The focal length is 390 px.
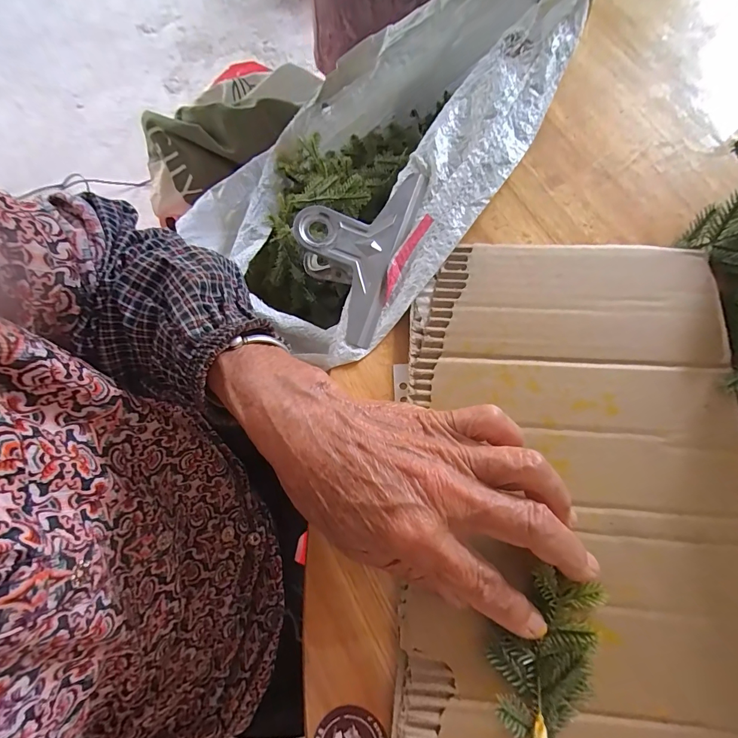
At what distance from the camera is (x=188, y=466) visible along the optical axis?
30.0 centimetres

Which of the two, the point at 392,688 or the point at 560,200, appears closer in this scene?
the point at 392,688

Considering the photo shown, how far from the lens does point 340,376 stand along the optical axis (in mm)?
232

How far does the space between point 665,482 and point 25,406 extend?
0.320 metres

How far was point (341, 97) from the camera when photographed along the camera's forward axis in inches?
17.22

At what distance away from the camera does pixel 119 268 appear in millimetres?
234

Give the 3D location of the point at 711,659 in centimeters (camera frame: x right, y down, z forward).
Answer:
(15.4, 13.2, 17.6)

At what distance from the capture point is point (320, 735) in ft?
0.574

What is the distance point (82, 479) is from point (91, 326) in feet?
0.299

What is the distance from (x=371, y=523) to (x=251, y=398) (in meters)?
0.083

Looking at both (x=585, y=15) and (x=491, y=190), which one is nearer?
(x=491, y=190)

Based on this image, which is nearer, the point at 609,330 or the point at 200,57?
the point at 609,330

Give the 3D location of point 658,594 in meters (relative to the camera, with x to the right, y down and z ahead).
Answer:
(0.137, 0.107, 0.185)

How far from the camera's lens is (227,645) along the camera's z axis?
339 millimetres

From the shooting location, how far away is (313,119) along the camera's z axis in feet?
1.459

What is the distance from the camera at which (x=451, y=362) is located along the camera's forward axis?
225 millimetres

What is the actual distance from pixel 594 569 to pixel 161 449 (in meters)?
0.270

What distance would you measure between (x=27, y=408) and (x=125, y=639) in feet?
0.466

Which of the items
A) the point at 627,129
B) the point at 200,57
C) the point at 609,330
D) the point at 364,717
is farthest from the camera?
the point at 200,57

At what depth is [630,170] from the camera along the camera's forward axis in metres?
0.271

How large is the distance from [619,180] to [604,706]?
0.299 metres

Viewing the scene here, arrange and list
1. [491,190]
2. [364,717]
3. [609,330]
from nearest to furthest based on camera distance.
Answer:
[364,717]
[609,330]
[491,190]

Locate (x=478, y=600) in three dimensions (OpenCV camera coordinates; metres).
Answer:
(0.046, 0.099, 0.164)
